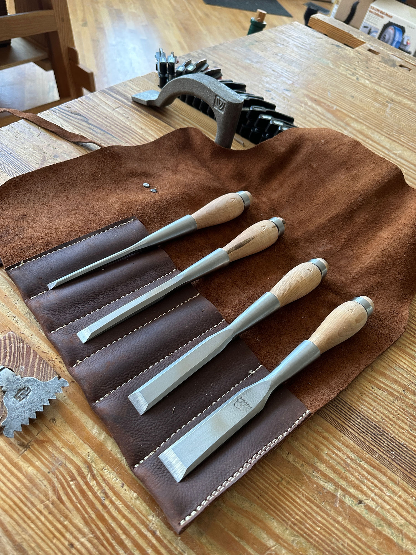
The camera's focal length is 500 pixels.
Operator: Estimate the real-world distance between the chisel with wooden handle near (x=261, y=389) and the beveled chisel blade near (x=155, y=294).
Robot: The chisel with wooden handle near (x=261, y=389) and the beveled chisel blade near (x=155, y=294) are 14.0 cm apart.
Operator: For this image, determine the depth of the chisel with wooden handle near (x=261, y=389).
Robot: Measured from the camera, the chisel with wooden handle near (x=261, y=389) is 44.5 cm away.
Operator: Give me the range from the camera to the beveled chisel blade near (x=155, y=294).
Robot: Relative to the camera, the beveled chisel blade near (x=155, y=294) sits at a depth of 49.8 cm.
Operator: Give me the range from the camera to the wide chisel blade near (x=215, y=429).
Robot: The wide chisel blade near (x=215, y=429) has a depth from the camera of 41.6 cm.
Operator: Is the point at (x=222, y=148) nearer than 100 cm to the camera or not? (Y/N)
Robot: Y
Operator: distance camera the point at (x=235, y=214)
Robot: Along the camera's viewing axis, the point at (x=235, y=214) is 60.1 cm out.
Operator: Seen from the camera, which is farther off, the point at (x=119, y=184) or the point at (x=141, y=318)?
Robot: Of the point at (x=119, y=184) and the point at (x=141, y=318), the more distant from the viewpoint is the point at (x=119, y=184).
